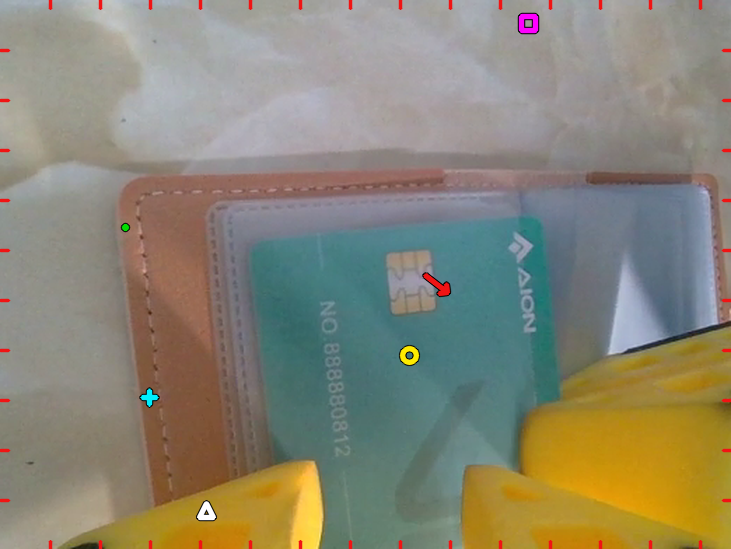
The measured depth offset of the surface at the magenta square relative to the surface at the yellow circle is 3.3 centimeters.
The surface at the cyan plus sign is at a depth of 8.9 centimeters.
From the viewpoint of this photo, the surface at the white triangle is 7.2 centimeters away.
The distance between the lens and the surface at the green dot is 9.0 centimeters.
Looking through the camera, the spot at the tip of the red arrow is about 10.2 centimeters away.
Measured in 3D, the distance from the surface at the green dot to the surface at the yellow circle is 5.3 centimeters.
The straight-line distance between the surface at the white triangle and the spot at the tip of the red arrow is 5.5 centimeters.
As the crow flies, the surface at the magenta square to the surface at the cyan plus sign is 11.8 centimeters.
